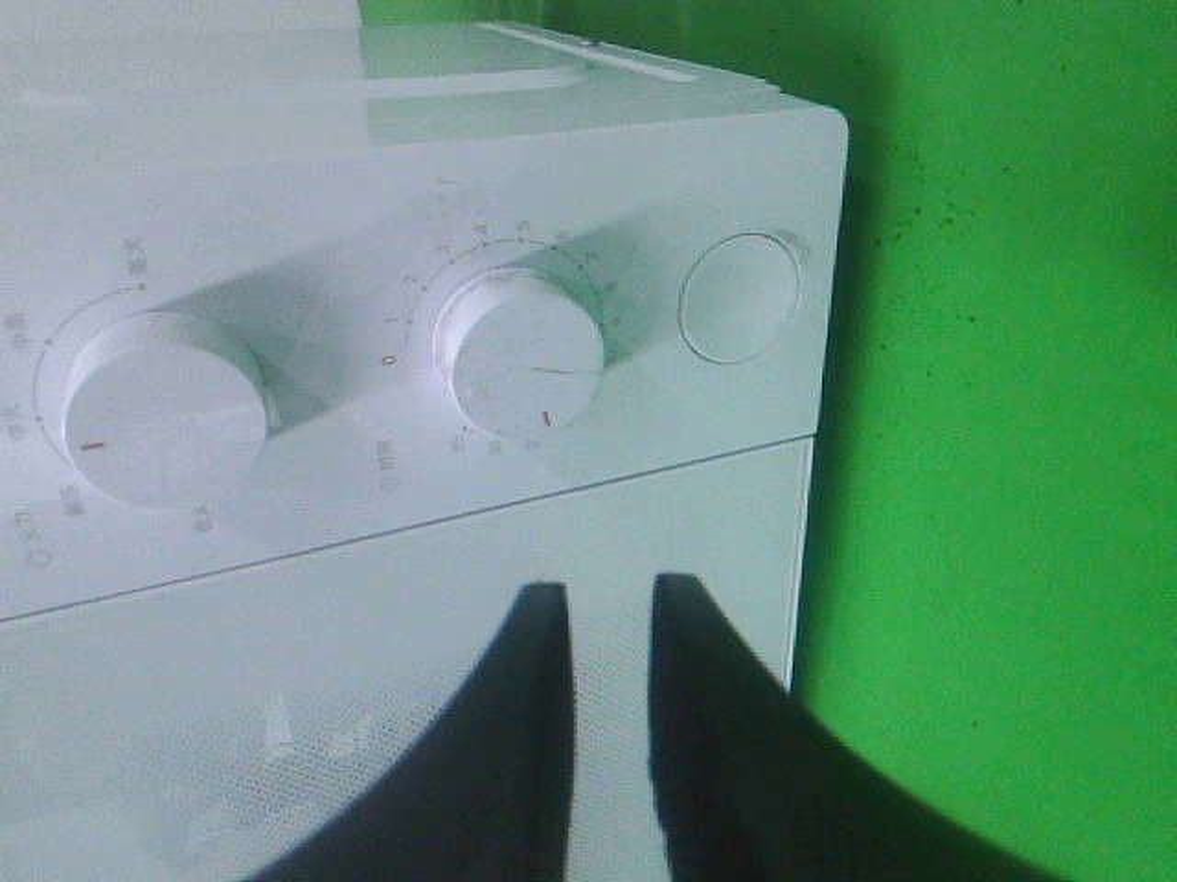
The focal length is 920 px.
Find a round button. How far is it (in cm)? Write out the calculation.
Position in the image: (740, 296)
Edge pixels: (739, 234), (739, 362)
Size in pixels = 362 − 234 = 128 px
Physical size ≈ 3.4 cm
Depth = focal length × physical size ÷ size in pixels = 920 × 3.4 ÷ 128 = 24.4 cm
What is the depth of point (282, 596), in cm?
22.7
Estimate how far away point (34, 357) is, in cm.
18.3
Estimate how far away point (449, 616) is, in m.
0.249
